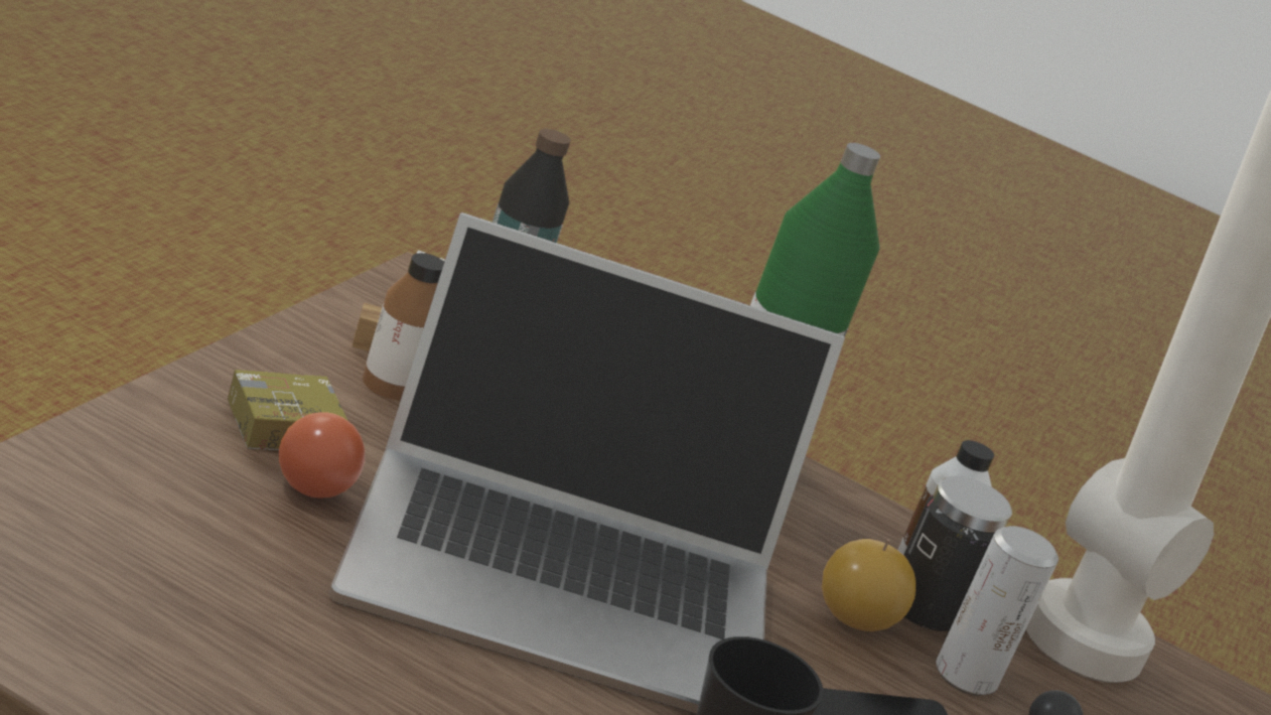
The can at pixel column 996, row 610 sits 1.62 m from the camera.
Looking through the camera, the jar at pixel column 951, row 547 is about 1.68 m away.
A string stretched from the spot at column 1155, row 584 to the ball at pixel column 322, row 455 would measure 0.68 m.
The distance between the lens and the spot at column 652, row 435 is 1.69 m.
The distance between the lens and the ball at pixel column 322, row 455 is 1.57 m.
